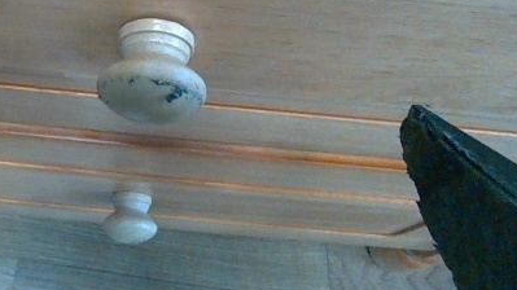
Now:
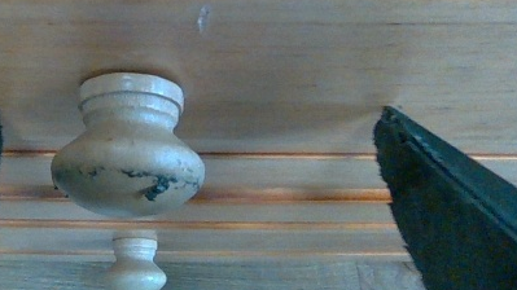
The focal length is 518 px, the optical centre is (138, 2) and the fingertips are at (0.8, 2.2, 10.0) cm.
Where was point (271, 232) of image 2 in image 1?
[251, 195]
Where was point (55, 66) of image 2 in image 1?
[106, 10]
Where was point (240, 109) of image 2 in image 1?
[235, 58]
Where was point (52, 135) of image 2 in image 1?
[89, 72]
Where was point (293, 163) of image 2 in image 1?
[271, 119]
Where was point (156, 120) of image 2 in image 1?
[175, 54]
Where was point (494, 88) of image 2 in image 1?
[421, 57]
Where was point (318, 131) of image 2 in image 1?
[291, 87]
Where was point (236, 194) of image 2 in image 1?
[224, 149]
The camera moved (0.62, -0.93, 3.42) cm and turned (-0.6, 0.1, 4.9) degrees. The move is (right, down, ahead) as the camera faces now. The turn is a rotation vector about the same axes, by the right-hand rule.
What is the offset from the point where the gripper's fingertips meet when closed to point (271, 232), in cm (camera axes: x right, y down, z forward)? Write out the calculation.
Match in image 1: (251, 195)
Lens distortion: small
Without the rotation = (251, 195) rotated by (0.6, -0.1, -4.9) degrees = (265, 179)
Parallax in y = 179 - 232 = -53 px
Pixels from centre = 179 - 2 = 177 px
Depth = (focal length × move down - pixels from centre × move ahead) / parallax = (518 × (-0.93) - 177 × 3.42) / (-53) = (-481.74 - 605.34) / (-53) = -1087.08 / (-53) = 20.5 cm
Right of the camera ≈ 5.3 cm
Down from the camera ≈ 9.3 cm
Offset = (right, down, depth) - fingertips = (5.3, 9.3, 20.5) - (0.8, 2.2, 10.0) = (4.5, 7.1, 10.5) cm
Between the fingers? no
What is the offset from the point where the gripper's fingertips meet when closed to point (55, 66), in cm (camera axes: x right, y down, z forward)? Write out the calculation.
Match in image 1: (106, 10)
Lens distortion: small
Without the rotation = (106, 10) rotated by (0.6, -0.1, -4.9) degrees = (106, 7)
Parallax in y = 7 - 66 = -59 px
Pixels from centre = 7 - 2 = 5 px
Depth = (focal length × move down - pixels from centre × move ahead) / parallax = (518 × (-0.93) - 5 × 3.42) / (-59) = (-481.74 - 17.1) / (-59) = -498.84 / (-59) = 8.5 cm
Right of the camera = (x - centre x) × depth / focal length = (55 - 138) × 8.5 / 518 = -1.4 cm
Down from the camera = (y - centre y) × depth / focal length = (66 - 2) × 8.5 / 518 = 1.1 cm
Offset = (right, down, depth) - fingertips = (-1.4, 1.1, 8.5) - (0.8, 2.2, 10.0) = (-2.2, -1.1, -1.5) cm
Between the fingers? maybe
